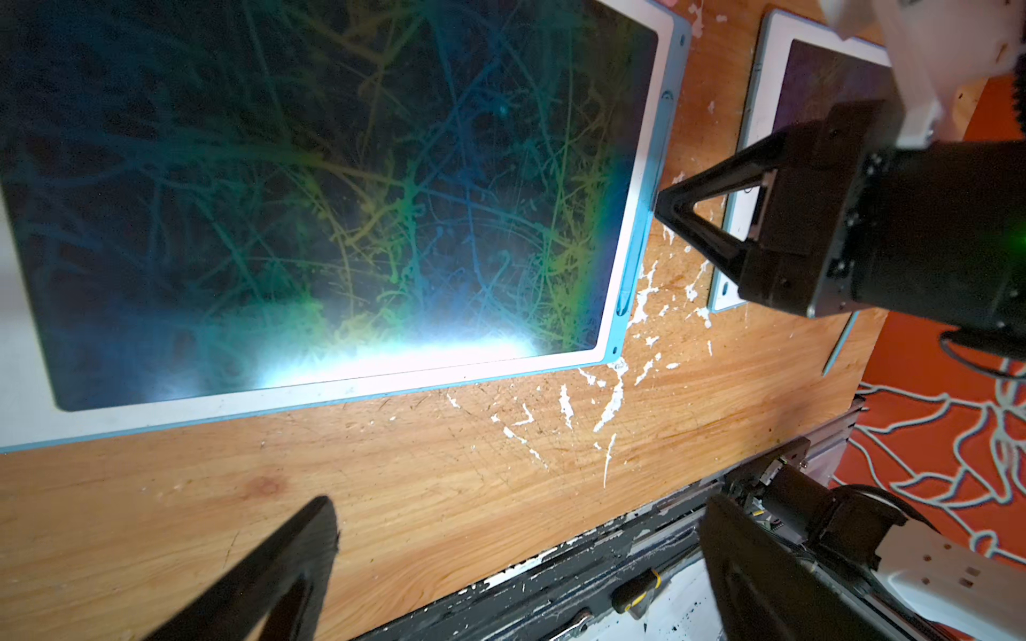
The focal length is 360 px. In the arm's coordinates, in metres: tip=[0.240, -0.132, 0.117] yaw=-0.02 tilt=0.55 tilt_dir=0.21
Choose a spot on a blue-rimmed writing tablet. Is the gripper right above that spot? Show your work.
Blue-rimmed writing tablet: at (333, 195)
Where the gripper would land: (412, 359)
Gap right in the image ≈ -0.023 m
Gap up in the image ≈ 0.073 m
Image right, in the arm's axes = (cos(yaw), sin(yaw)) = (cos(-0.02), sin(-0.02)) = (1.000, -0.020)
Image up, in the arm's axes = (-sin(yaw), cos(yaw)) = (0.020, 1.000)
Move = gap right × image right + gap up × image up = -0.023 × (1.000, -0.020) + 0.073 × (0.020, 1.000) = (-0.022, 0.073) m
Target = tip + move = (0.240, -0.132) + (-0.022, 0.073) = (0.218, -0.059) m
Length of the move = √((-0.022)² + 0.073²) = 0.076 m
Lined up (within 0.02 m)? 0.076 ≥ 0.02, so no
